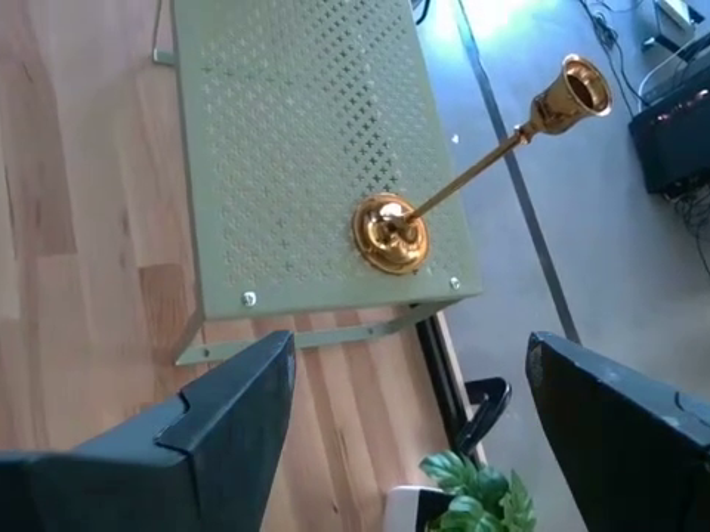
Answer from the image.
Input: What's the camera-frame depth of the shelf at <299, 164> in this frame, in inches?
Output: 14.3 inches, roughly.
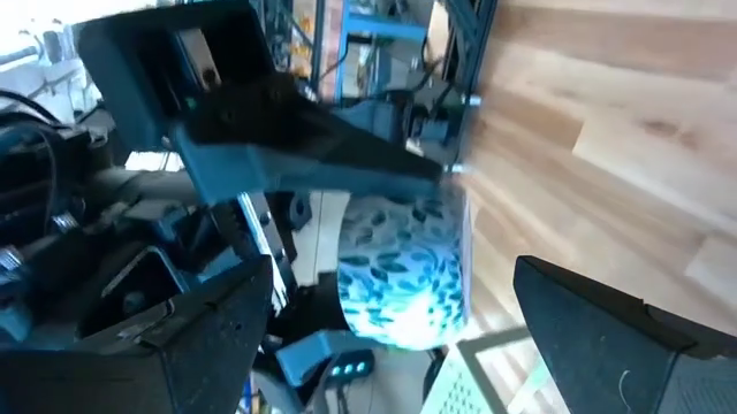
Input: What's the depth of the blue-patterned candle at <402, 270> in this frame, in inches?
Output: 4.3 inches, roughly.
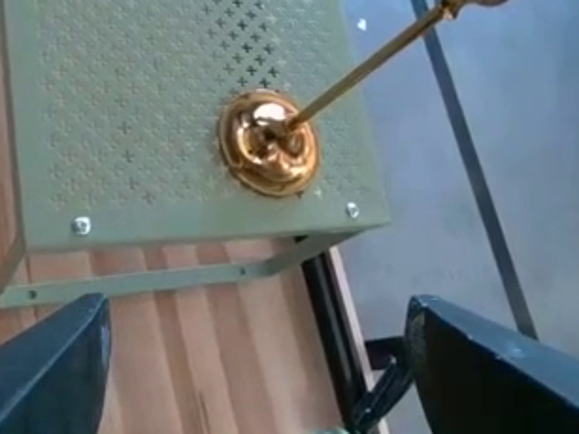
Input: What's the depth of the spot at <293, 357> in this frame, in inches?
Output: 20.3 inches, roughly.
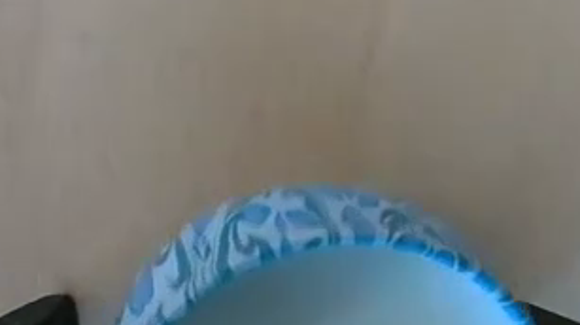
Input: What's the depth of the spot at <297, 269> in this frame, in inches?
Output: 3.2 inches, roughly.
